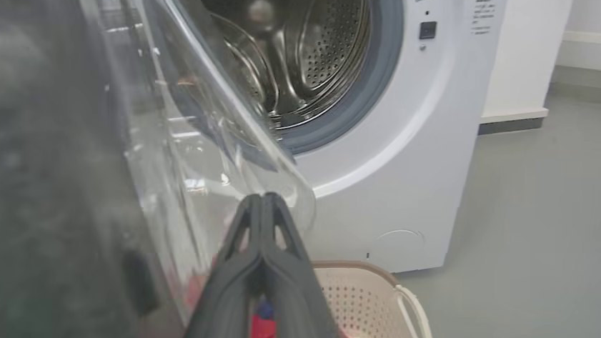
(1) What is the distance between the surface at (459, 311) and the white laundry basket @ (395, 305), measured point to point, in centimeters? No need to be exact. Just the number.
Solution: 22
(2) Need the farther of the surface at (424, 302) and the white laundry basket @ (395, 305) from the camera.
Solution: surface at (424, 302)
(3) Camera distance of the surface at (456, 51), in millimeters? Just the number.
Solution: 498
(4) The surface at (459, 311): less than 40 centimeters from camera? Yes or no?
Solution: No.
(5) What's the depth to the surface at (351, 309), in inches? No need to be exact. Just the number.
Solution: 23
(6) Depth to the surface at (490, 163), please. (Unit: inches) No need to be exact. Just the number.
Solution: 44
